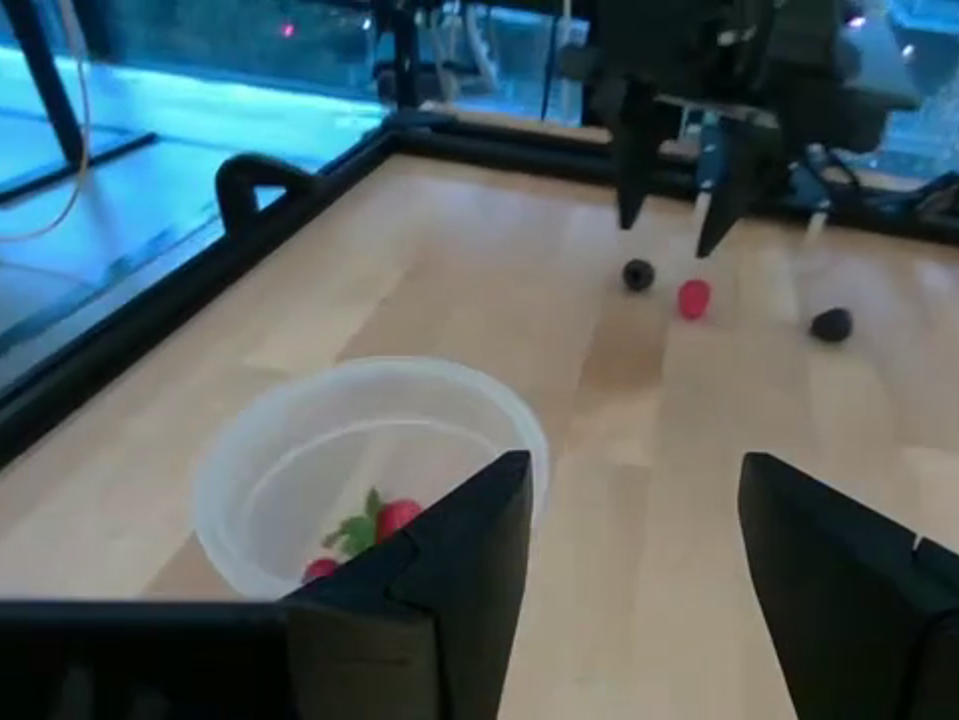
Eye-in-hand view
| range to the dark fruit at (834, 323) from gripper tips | 38.0 cm |
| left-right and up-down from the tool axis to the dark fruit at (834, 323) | 16.5 cm right, 6.9 cm down |
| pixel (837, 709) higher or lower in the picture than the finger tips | lower |
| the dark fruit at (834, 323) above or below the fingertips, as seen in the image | above |
